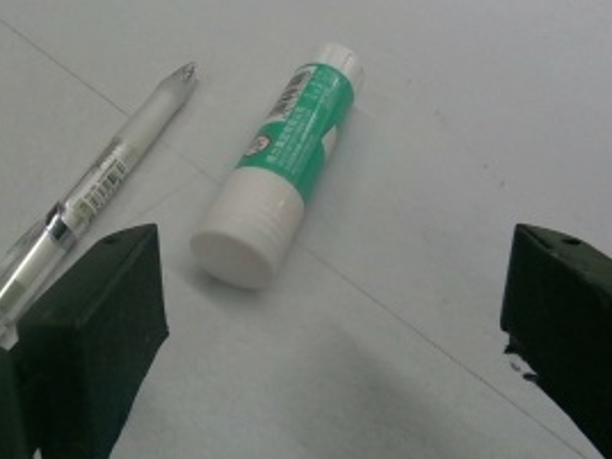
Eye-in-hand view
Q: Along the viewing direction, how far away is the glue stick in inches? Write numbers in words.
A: Five inches
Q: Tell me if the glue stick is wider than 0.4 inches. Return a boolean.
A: True
